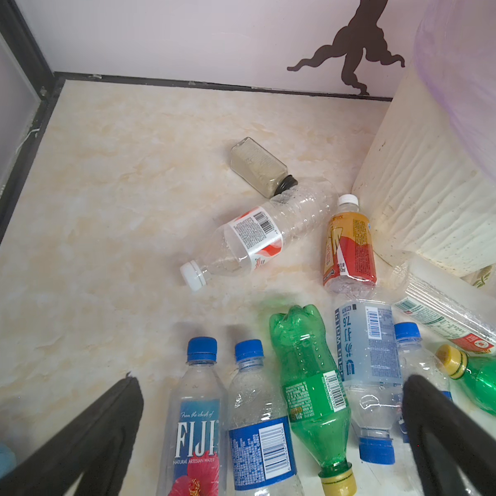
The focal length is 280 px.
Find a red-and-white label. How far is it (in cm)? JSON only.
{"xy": [254, 230], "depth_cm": 32.6}
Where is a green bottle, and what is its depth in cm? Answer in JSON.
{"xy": [312, 389], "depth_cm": 25.9}
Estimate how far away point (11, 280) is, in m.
0.32
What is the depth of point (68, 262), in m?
0.34
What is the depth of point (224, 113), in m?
0.50
